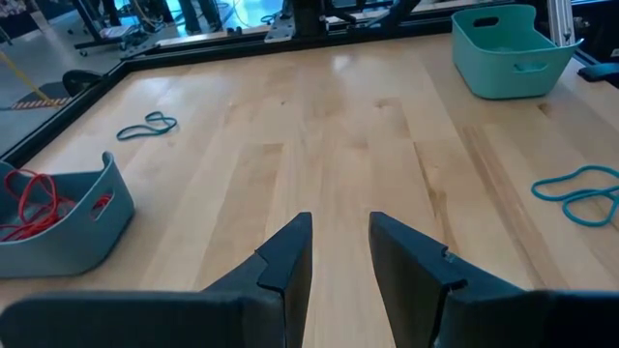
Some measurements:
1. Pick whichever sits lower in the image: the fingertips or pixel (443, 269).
Pixel (443, 269) is lower in the image.
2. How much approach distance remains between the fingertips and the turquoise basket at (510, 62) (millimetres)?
It's 247 mm.
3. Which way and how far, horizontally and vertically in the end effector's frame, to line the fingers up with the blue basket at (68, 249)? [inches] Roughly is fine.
Move 8 in to the left and 3 in down.
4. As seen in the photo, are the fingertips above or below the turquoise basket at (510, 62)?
The fingertips appear below the turquoise basket at (510, 62) in the photo.
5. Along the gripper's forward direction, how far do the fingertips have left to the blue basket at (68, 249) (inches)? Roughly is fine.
Around 4 in to go.
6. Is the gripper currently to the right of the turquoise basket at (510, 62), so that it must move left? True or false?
false
